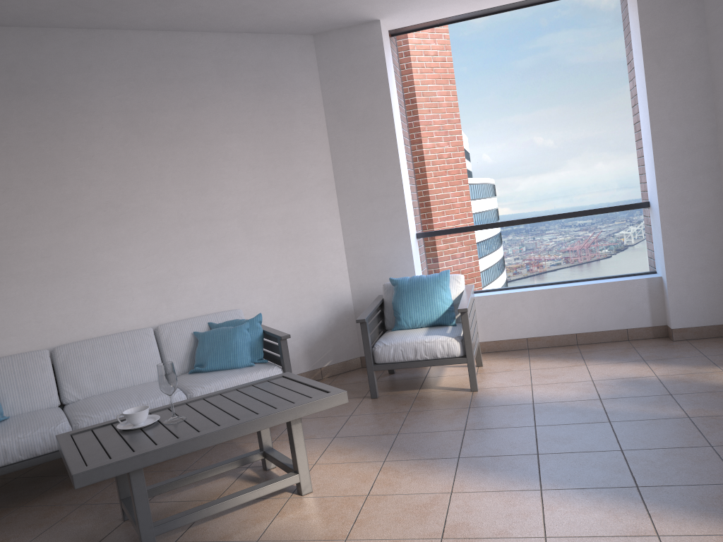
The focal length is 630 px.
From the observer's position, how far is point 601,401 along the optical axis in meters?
3.80

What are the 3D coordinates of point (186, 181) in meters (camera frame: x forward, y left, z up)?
(4.75, 1.33, 0.68)

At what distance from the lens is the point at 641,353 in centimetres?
472

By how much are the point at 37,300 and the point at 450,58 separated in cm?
589

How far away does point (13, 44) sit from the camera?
4.17 meters

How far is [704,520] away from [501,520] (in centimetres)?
75

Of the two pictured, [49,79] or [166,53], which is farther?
[166,53]

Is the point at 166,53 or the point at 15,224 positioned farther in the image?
the point at 166,53

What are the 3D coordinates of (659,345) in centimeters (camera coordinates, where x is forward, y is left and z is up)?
(486, -231, -58)

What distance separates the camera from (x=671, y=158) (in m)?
4.77

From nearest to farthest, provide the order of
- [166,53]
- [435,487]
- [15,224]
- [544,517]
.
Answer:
[544,517]
[435,487]
[15,224]
[166,53]

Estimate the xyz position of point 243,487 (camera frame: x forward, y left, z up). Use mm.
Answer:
(3293, 618, -1138)

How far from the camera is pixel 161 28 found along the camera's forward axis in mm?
4615

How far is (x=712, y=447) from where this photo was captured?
2.96m

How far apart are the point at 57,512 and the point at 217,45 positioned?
345cm

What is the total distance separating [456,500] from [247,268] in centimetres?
278

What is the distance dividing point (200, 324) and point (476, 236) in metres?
2.49

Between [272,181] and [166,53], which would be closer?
[166,53]

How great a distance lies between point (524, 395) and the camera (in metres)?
4.12

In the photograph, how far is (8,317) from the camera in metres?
4.15

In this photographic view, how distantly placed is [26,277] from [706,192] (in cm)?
493

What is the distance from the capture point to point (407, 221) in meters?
5.30

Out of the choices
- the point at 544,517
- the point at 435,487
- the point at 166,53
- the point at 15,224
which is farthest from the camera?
the point at 166,53
